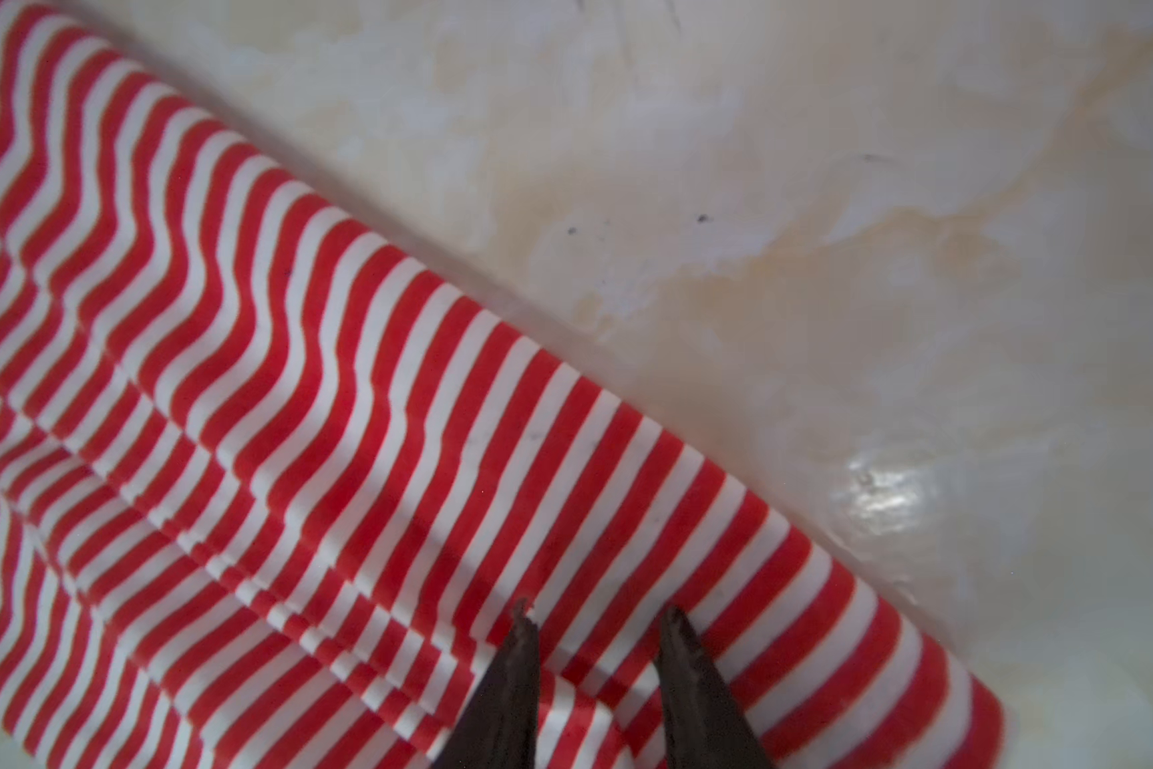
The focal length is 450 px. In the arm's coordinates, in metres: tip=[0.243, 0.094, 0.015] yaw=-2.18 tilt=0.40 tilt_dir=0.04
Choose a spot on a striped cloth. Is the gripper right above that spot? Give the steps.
Striped cloth: at (288, 460)
Going straight down, the gripper lands at: (595, 639)
Error right in the picture ≈ -0.071 m
Error up in the picture ≈ 0.032 m
Picture right, in the arm's axes = (cos(yaw), sin(yaw)) = (cos(-2.18), sin(-2.18)) = (-0.572, -0.820)
Picture up, in the arm's axes = (-sin(yaw), cos(yaw)) = (0.820, -0.572)
Move = error right × picture right + error up × picture up = -0.071 × (-0.572, -0.820) + 0.032 × (0.820, -0.572) = (0.067, 0.040) m
New position = tip + move = (0.243, 0.094) + (0.067, 0.040) = (0.310, 0.134) m
Distance to move = √(0.067² + 0.040²) = 0.078 m
Lined up (within 0.02 m)? 0.078 ≥ 0.02, so no
